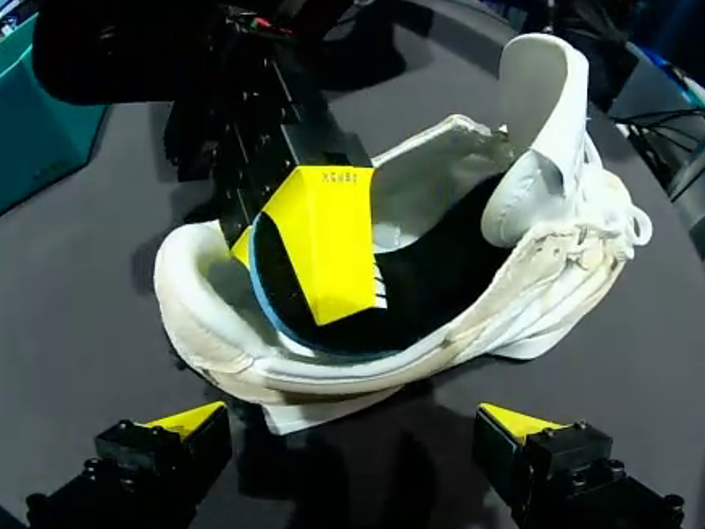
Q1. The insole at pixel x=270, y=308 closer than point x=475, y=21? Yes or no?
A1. yes

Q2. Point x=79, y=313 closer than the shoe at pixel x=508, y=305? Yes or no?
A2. no

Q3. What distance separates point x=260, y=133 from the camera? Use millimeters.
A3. 91

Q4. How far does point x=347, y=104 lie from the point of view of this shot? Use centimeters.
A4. 28.2

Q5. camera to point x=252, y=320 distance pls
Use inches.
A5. 3.6

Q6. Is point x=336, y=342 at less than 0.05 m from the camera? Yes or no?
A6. no

